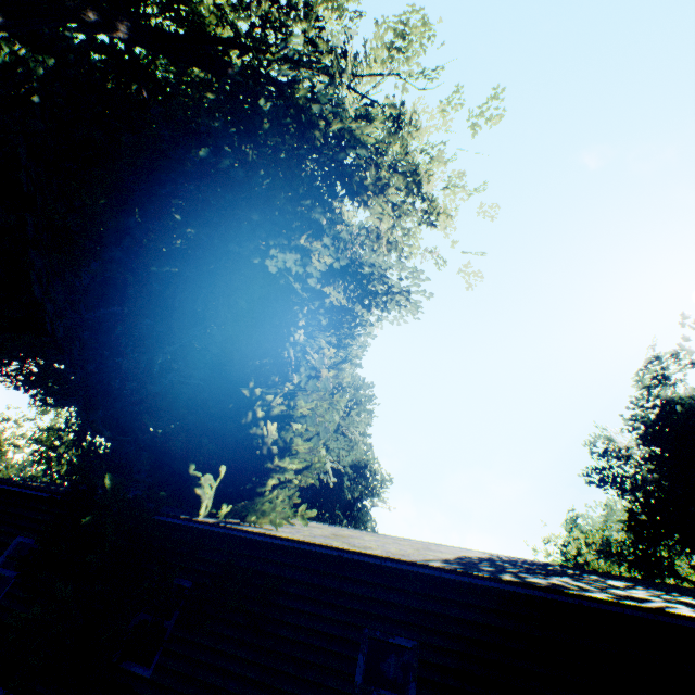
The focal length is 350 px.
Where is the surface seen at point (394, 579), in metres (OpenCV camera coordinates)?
(0.95, 4.64, 6.95)

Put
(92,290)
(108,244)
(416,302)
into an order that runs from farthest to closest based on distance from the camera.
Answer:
(416,302) > (92,290) > (108,244)

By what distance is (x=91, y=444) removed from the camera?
12.6 m

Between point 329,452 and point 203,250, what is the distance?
13.6m

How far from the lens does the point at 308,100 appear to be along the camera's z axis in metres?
6.92

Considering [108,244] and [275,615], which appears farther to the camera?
[108,244]

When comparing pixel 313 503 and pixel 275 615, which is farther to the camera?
pixel 313 503

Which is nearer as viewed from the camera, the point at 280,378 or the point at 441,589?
the point at 441,589

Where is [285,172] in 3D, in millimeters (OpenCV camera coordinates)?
(-1489, -4183, 8289)

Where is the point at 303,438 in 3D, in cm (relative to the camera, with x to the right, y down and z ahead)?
(-164, 337, 1292)

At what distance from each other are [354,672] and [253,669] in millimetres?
1916

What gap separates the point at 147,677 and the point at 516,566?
796 centimetres

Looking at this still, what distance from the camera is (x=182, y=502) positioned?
9.73 metres

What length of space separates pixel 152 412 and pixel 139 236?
266 inches

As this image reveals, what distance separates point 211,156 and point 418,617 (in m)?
10.5

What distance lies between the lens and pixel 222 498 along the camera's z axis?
9852 mm

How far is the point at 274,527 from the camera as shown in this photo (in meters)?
8.38

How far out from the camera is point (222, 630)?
700cm

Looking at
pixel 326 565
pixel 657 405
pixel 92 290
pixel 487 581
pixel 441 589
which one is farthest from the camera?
pixel 657 405

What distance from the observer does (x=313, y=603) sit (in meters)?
6.98

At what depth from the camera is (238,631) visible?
22.7ft

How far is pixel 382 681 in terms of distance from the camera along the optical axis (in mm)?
13227

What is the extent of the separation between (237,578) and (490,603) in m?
5.11
